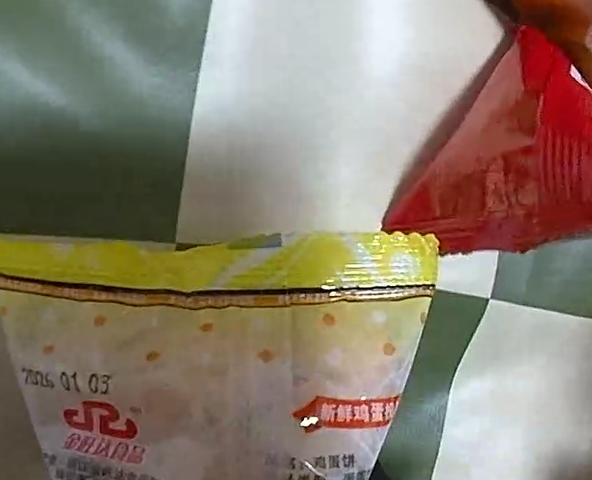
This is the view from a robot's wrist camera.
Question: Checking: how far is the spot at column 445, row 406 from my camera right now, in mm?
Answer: Around 114 millimeters.

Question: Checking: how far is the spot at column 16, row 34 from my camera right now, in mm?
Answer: Around 75 millimeters.

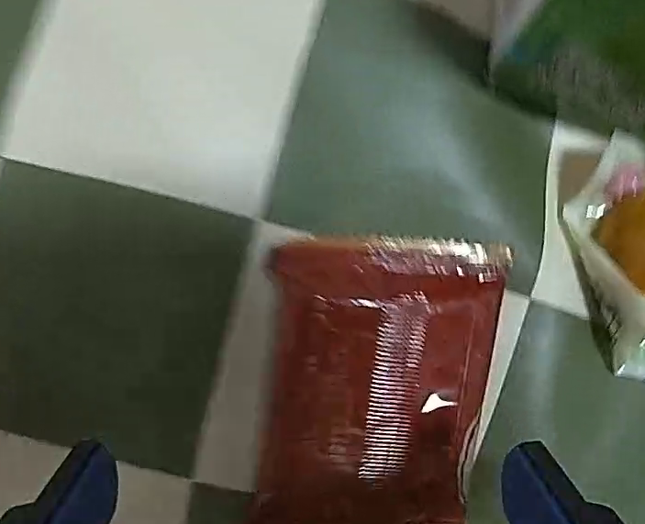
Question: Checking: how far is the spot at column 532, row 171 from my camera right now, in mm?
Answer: Around 142 millimeters.

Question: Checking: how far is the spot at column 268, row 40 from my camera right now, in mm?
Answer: Around 137 millimeters.

